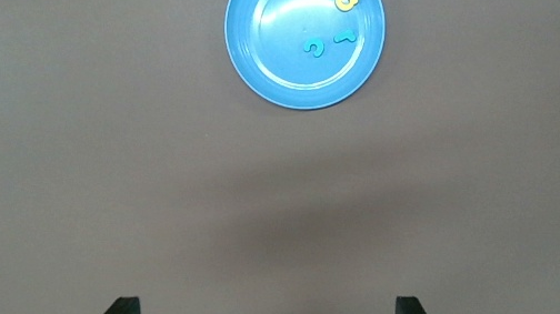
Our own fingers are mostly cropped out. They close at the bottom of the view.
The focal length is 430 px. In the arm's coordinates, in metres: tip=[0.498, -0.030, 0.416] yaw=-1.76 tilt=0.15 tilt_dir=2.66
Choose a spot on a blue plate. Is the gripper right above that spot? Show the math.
Blue plate: at (282, 39)
Going straight down, the gripper lands at: (302, 117)
Offset right in the picture ≈ -0.023 m
Offset up in the picture ≈ 0.103 m
Picture right, in the arm's axes = (cos(yaw), sin(yaw)) = (cos(-1.76), sin(-1.76)) = (-0.188, -0.982)
Picture up, in the arm's axes = (-sin(yaw), cos(yaw)) = (0.982, -0.188)
Move = offset right × picture right + offset up × picture up = -0.023 × (-0.188, -0.982) + 0.103 × (0.982, -0.188) = (0.105, 0.003) m
Goal = tip + move = (0.498, -0.030) + (0.105, 0.003) = (0.603, -0.027) m
Distance to move = √(0.105² + 0.003²) = 0.105 m
Lined up (within 0.02 m)? 0.105 ≥ 0.02, so no
